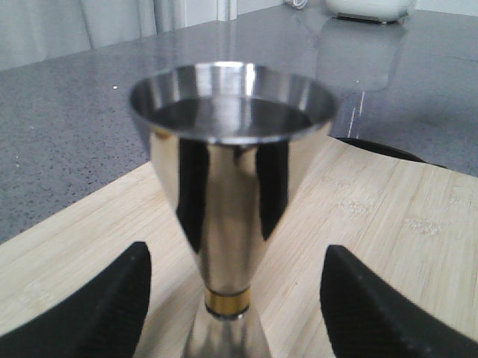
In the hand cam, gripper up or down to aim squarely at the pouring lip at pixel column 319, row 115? The answer is up.
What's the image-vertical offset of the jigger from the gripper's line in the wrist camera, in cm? Looks like 5.0 cm up.
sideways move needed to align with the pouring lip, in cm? Close to 1.9 cm right.
